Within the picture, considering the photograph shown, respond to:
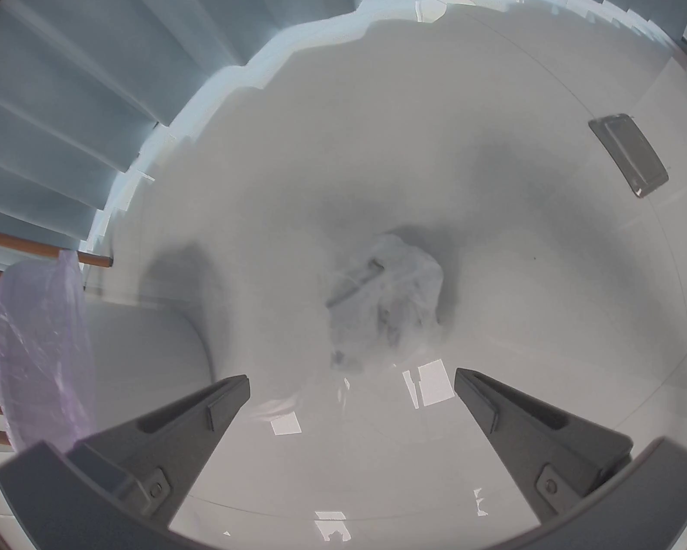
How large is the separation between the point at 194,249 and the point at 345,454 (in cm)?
33.7

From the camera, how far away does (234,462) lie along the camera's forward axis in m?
0.233

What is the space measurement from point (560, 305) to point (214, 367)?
397mm

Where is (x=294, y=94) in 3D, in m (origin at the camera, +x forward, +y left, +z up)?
(0.302, 0.084, 0.295)

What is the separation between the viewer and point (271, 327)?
0.795 feet

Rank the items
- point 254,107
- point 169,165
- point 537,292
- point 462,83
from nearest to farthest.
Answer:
point 537,292
point 462,83
point 254,107
point 169,165

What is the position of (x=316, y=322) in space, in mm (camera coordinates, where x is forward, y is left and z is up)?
(227, 28, -48)

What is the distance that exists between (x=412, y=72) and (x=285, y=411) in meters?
0.464

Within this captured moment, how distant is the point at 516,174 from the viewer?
0.182 m

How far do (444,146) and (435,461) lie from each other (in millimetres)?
325

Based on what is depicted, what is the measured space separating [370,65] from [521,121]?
238 mm

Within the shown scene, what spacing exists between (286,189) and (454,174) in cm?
19.6

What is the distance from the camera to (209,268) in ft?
0.948

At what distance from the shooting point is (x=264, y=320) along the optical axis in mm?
246

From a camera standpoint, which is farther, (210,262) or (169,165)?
(169,165)

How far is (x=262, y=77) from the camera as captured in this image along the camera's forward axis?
1.142 feet

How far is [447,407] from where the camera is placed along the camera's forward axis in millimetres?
174

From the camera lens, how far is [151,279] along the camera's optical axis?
1.122ft

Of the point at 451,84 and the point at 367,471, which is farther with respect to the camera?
the point at 451,84

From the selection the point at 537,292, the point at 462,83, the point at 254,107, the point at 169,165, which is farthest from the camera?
the point at 169,165

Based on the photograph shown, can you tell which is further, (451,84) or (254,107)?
(254,107)

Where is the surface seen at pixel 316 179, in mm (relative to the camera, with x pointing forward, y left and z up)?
(255, 34, 113)

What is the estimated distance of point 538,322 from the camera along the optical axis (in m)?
0.159
